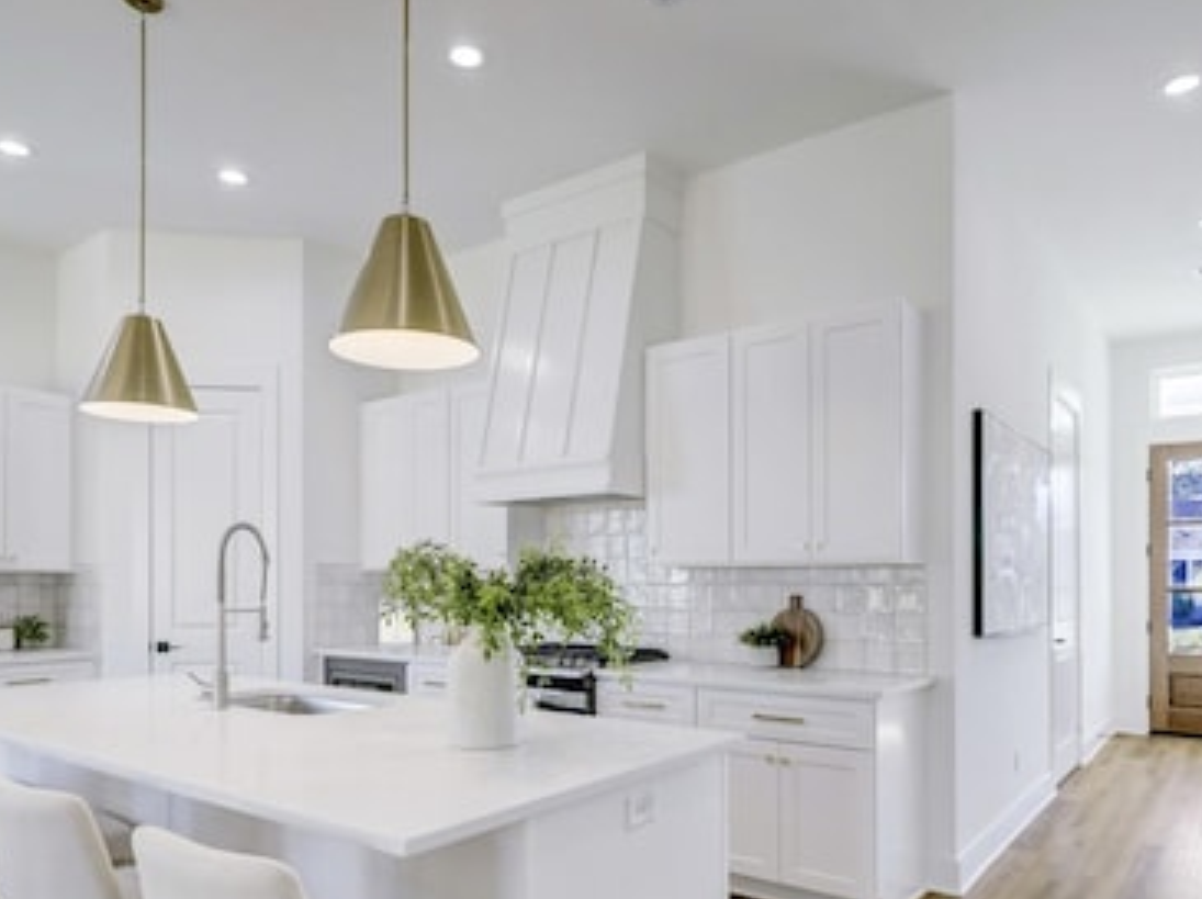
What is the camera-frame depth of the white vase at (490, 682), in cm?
205.9
